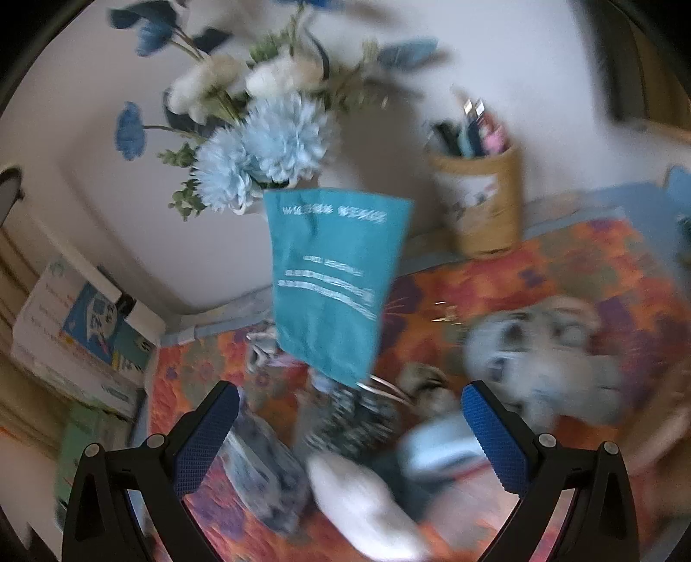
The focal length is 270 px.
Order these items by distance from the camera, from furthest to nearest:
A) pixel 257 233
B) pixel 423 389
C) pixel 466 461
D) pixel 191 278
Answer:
pixel 191 278 → pixel 257 233 → pixel 423 389 → pixel 466 461

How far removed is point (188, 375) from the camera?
335mm

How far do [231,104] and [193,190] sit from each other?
0.341 ft

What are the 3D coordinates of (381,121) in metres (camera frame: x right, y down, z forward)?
(0.035, -0.195, 0.230)

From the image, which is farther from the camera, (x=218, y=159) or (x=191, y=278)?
(x=191, y=278)

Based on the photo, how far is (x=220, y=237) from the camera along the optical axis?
1.083 ft

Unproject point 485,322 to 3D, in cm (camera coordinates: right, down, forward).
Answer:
(10.6, 1.2, 18.7)

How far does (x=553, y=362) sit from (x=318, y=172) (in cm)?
20.4

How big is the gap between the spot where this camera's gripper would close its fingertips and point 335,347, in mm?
59

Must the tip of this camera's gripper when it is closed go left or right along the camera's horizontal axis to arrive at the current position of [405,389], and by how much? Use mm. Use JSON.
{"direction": "right", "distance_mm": 45}

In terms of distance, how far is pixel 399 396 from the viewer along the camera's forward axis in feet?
0.69

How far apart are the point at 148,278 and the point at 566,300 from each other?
1.909 ft

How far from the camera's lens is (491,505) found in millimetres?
134

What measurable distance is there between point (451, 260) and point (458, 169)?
0.369 feet

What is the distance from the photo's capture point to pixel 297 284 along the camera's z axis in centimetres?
18.8

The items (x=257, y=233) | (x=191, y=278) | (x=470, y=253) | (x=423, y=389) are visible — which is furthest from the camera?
(x=191, y=278)

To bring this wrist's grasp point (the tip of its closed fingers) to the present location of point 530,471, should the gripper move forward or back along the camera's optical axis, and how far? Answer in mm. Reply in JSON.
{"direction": "back", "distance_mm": 78}

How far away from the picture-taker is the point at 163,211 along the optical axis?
0.936ft

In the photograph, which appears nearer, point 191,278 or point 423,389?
point 423,389

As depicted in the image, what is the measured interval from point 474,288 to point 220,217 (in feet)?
1.04

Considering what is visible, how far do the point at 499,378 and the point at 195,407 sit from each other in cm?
35.5

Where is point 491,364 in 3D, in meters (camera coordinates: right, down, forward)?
(0.099, 0.040, 0.164)

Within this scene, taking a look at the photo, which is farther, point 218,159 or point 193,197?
point 193,197

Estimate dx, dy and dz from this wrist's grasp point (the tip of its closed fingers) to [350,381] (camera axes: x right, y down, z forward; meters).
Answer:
(0.000, 0.017, 0.055)

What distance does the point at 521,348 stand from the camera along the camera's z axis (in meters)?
0.15

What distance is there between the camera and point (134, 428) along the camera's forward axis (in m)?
0.34

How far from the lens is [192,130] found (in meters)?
0.18
